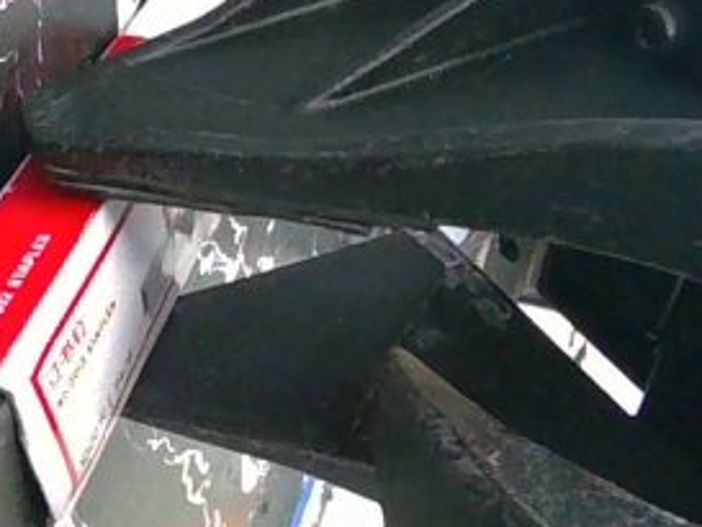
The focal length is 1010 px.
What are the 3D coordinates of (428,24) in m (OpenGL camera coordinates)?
(0.010, 0.031, -0.130)

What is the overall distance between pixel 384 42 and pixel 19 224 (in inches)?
2.17

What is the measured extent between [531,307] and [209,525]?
0.405 feet

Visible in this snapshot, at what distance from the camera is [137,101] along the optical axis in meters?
0.128

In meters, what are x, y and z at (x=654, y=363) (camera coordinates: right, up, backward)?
(0.046, -0.015, -0.162)

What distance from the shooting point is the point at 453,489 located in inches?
4.12

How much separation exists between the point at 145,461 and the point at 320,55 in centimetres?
11.4

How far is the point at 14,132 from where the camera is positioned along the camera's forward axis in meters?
0.135

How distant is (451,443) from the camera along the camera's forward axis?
0.351 ft

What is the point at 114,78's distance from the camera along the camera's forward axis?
13.2 cm

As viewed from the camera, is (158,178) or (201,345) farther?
(201,345)

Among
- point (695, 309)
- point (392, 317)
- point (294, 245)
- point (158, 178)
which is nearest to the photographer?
point (158, 178)

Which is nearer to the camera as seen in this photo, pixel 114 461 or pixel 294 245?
pixel 114 461

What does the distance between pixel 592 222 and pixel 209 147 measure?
0.045m

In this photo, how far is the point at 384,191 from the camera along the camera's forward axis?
4.64 inches

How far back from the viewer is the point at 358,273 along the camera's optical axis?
180 mm

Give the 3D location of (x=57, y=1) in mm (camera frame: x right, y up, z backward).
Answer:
(-41, 37, -138)

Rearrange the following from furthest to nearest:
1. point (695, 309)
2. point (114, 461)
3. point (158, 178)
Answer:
1. point (114, 461)
2. point (695, 309)
3. point (158, 178)

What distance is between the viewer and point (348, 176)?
11.7cm

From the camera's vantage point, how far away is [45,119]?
0.127 m

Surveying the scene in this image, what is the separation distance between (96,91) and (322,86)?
1.17 inches

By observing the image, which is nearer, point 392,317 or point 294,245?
point 392,317

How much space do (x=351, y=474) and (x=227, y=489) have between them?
148 mm
